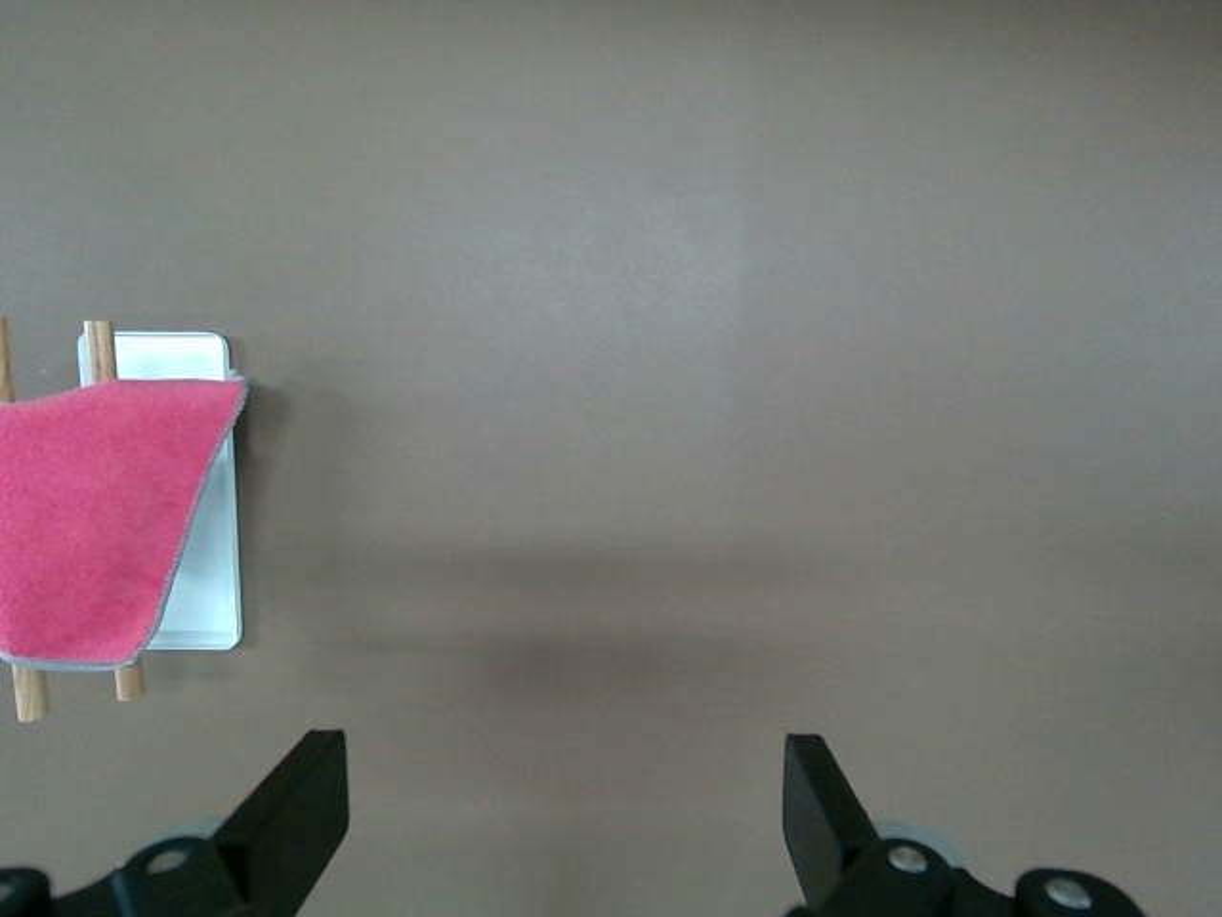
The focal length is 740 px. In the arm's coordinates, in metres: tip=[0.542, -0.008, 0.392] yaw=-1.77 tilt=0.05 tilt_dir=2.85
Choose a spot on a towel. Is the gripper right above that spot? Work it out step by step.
Towel: at (107, 459)
Going straight down, the gripper lands at: (606, 478)
Gap right in the picture ≈ -0.301 m
Gap up in the picture ≈ 0.035 m
Picture right, in the arm's axes = (cos(yaw), sin(yaw)) = (cos(-1.77), sin(-1.77)) = (-0.198, -0.980)
Picture up, in the arm's axes = (-sin(yaw), cos(yaw)) = (0.980, -0.198)
Move = gap right × picture right + gap up × picture up = -0.301 × (-0.198, -0.980) + 0.035 × (0.980, -0.198) = (0.094, 0.288) m
Target = tip + move = (0.542, -0.008) + (0.094, 0.288) = (0.636, 0.280) m
Distance to move = √(0.094² + 0.288²) = 0.303 m
Lined up (within 0.02 m)? 0.303 ≥ 0.02, so no
